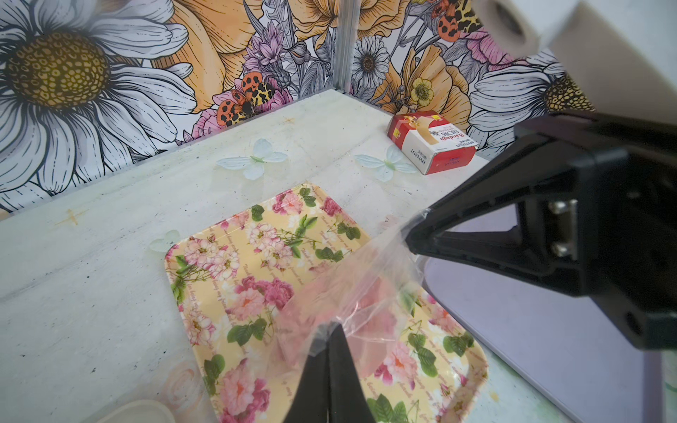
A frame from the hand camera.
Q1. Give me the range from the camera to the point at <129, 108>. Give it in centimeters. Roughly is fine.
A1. Roughly 38 centimeters.

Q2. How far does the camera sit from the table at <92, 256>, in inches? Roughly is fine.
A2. Roughly 11 inches.

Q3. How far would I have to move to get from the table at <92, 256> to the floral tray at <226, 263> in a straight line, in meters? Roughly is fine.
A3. Roughly 0.16 meters.

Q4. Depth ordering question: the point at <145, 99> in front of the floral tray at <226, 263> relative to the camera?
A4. No.

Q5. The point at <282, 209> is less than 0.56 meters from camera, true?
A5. Yes.

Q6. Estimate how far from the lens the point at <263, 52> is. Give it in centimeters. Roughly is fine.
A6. Roughly 51 centimeters.

